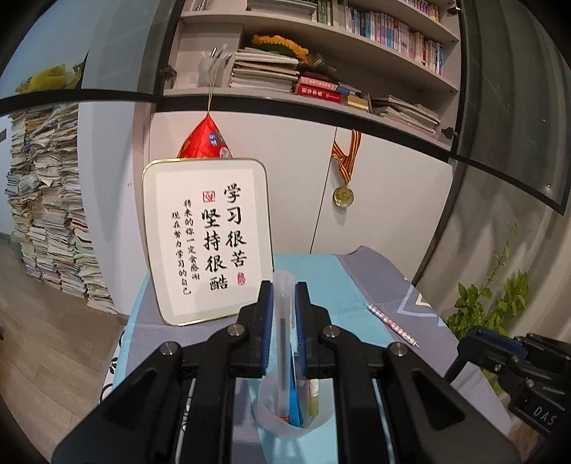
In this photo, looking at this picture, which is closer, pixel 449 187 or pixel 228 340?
pixel 228 340

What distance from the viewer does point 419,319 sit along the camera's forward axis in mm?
360

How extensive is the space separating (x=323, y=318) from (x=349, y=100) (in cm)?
70.0

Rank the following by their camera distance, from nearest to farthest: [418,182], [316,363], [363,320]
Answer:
1. [316,363]
2. [363,320]
3. [418,182]

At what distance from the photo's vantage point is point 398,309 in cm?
38.4

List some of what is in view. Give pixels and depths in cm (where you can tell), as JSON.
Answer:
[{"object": "translucent cup", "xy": [271, 418]}, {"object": "framed calligraphy sign", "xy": [207, 243], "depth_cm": 30.1}, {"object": "clear pen", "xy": [283, 321]}]

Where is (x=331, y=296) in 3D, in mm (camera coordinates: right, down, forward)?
(85, 122, 402)

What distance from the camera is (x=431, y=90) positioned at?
0.648 m

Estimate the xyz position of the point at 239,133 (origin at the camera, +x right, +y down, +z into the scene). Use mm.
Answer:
(-123, -259, 518)

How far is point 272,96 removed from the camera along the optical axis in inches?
19.76

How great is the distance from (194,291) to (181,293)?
0.067ft

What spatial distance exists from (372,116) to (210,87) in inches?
18.57

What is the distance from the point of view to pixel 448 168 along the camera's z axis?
0.647 m

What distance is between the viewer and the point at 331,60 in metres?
0.663

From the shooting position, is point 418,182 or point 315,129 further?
point 418,182

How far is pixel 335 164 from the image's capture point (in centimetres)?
59.8

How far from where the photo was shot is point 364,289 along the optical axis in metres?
0.434

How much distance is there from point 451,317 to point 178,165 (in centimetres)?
75.9
